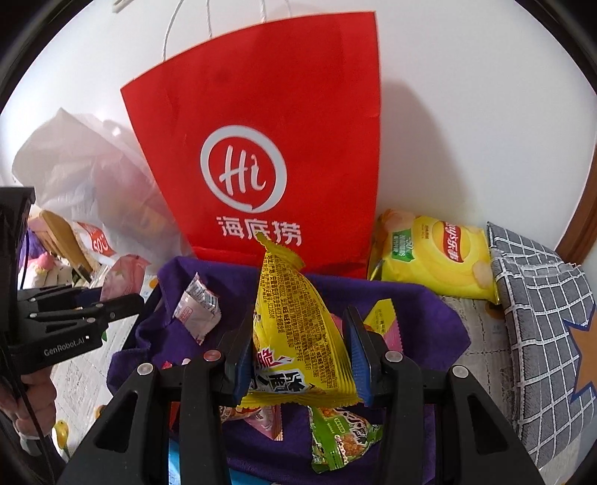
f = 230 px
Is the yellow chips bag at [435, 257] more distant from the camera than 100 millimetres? yes
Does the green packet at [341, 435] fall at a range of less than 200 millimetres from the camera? yes
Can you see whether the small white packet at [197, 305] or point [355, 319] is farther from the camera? the small white packet at [197, 305]
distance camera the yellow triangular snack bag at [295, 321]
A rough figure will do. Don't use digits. ninety-four millimetres
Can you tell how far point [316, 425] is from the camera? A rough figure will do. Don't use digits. one hundred thirty-one millimetres
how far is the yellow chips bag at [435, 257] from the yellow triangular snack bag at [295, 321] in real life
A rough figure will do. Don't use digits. two hundred twelve millimetres
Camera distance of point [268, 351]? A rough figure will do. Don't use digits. eighty-seven millimetres
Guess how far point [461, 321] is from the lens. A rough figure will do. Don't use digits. one hundred ninety-four millimetres
